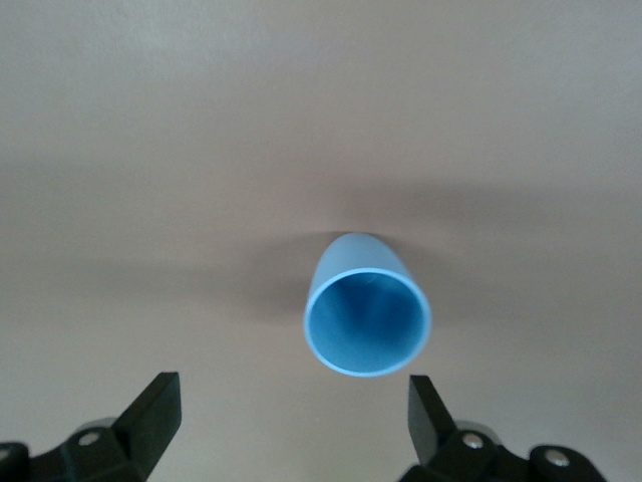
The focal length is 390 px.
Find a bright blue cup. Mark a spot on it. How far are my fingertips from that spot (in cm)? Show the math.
Where the fingertips would meet: pixel (298, 384), depth ~ 16.4 cm
Bright blue cup: pixel (366, 321), depth ~ 29.7 cm
Ahead = object depth - fingertip depth = 29.7 - 16.4 = 13.3 cm
Right of the fingertips ~ 4.4 cm
Down from the fingertips ~ 0.1 cm
Distance = sqrt(ahead**2 + right**2 + down**2) = sqrt(13.3**2 + 4.4**2 + 0.1**2) = 14.0 cm
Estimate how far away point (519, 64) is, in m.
0.285
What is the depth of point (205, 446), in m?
0.414
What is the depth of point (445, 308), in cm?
35.6
